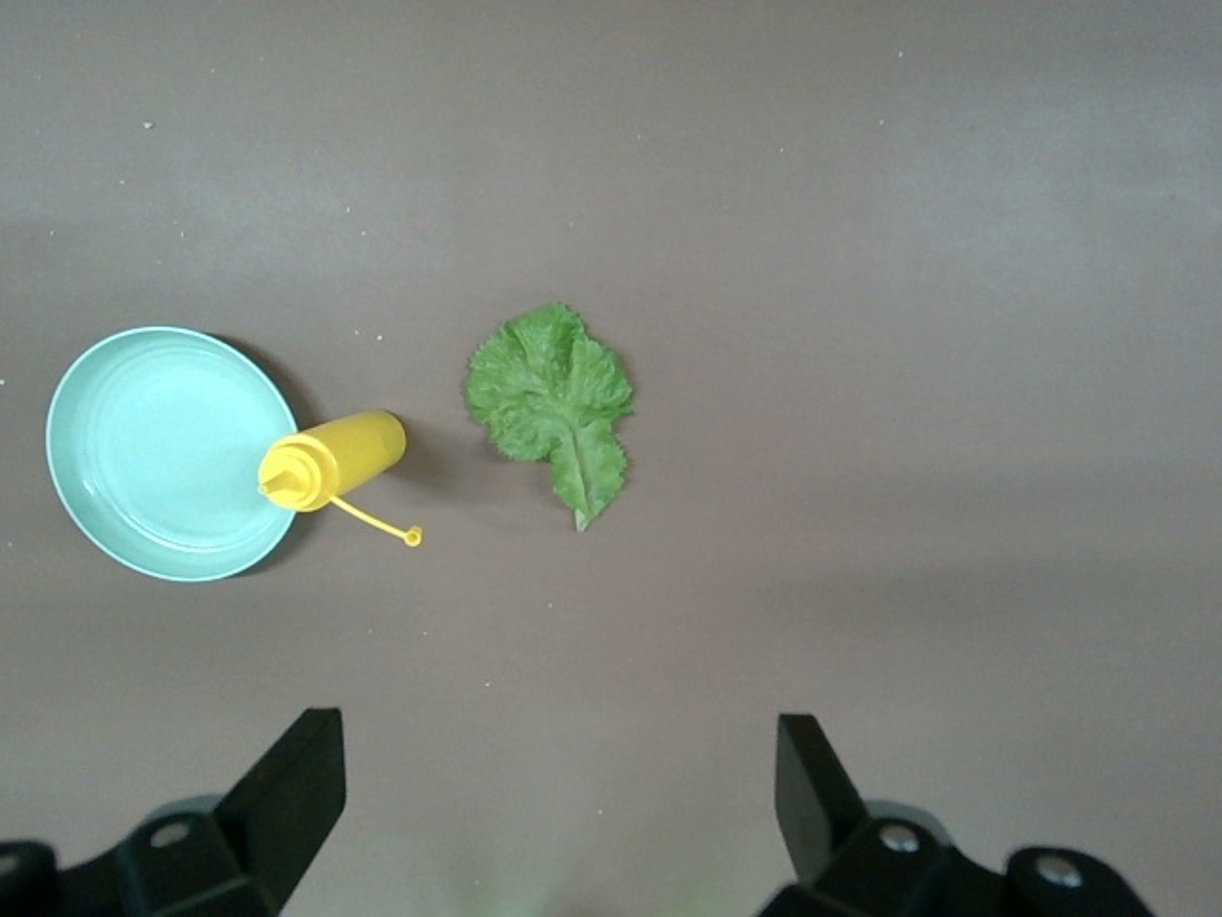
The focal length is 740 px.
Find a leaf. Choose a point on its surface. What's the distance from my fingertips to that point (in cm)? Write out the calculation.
Where the fingertips would meet: pixel (566, 730), depth ≈ 16.4 cm
Leaf: pixel (554, 405), depth ≈ 55.7 cm
Ahead = object depth - fingertip depth = 55.7 - 16.4 = 39.3 cm
Right of the fingertips ≈ -3.5 cm
Down from the fingertips ≈ -10.1 cm
Distance = sqrt(ahead^2 + right^2 + down^2) = sqrt(39.3^2 + (-3.5)^2 + (-10.1)^2) = 40.7 cm
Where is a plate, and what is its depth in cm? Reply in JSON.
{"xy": [161, 451], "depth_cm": 57.9}
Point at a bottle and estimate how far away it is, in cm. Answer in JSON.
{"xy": [329, 459], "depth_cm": 44.1}
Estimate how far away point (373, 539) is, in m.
0.594
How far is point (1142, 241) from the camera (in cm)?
53.3
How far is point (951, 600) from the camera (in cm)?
58.9
